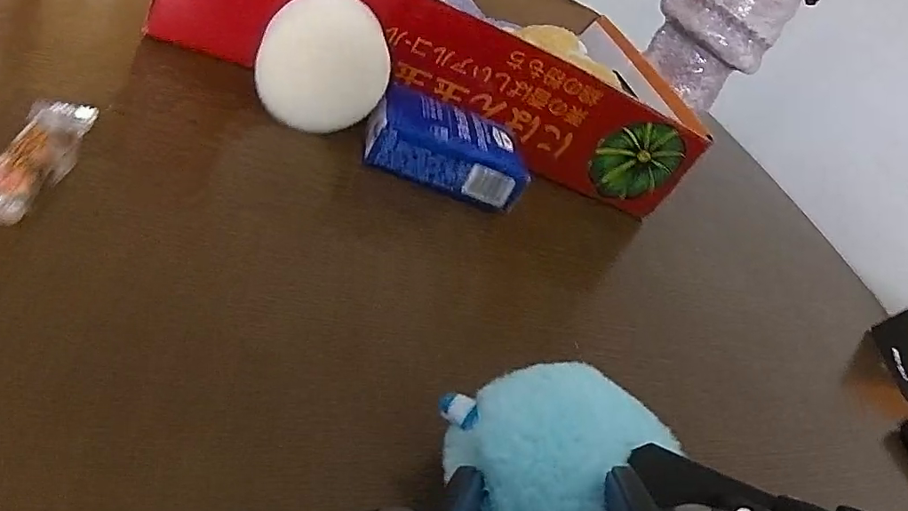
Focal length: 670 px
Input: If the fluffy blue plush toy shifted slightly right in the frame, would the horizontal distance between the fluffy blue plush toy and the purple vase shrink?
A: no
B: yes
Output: B
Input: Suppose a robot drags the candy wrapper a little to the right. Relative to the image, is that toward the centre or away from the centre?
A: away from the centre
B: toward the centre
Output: B
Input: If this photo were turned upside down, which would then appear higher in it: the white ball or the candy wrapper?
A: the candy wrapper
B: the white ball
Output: A
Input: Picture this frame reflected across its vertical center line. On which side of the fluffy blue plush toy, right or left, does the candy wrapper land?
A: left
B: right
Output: B
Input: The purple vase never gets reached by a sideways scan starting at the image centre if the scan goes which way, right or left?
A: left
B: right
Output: A
